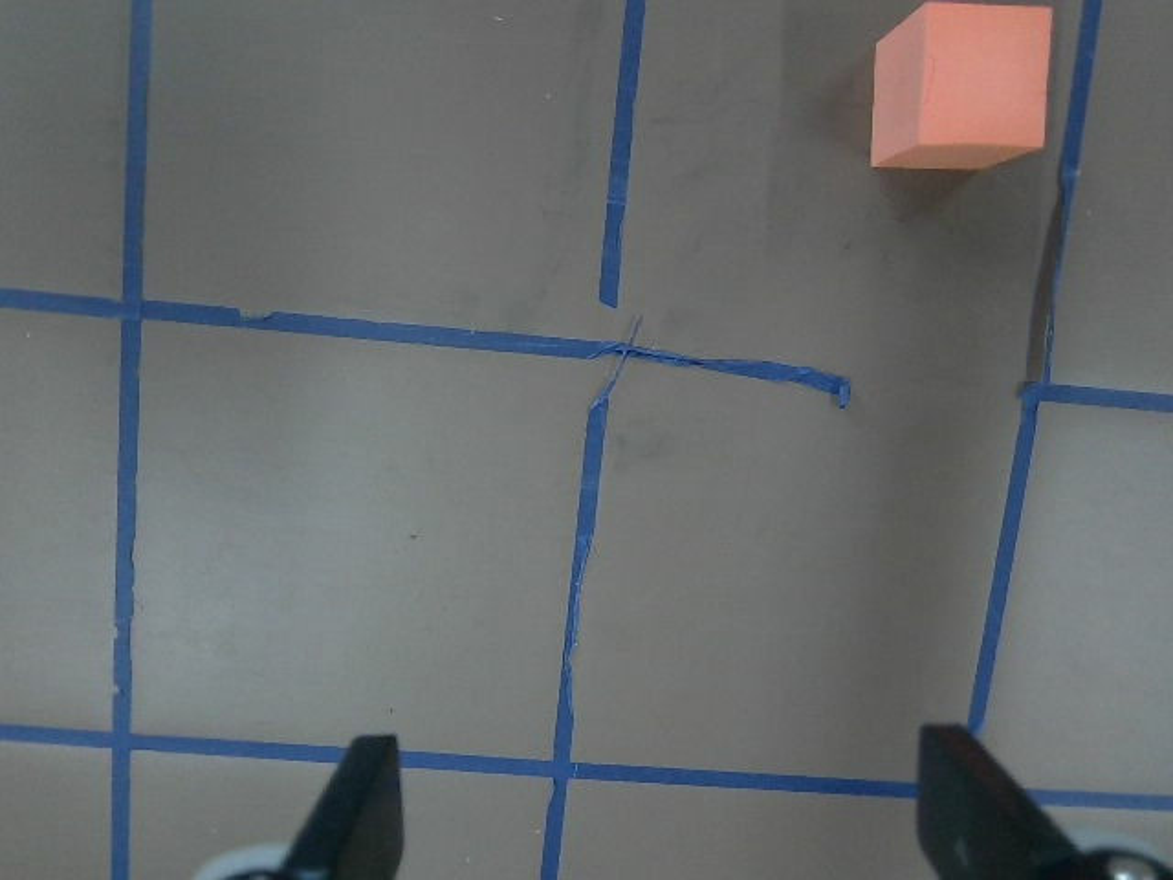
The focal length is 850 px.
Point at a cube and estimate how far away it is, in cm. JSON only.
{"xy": [963, 68], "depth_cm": 38.3}
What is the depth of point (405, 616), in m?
0.472
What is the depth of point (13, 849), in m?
0.481
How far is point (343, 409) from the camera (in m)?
0.453
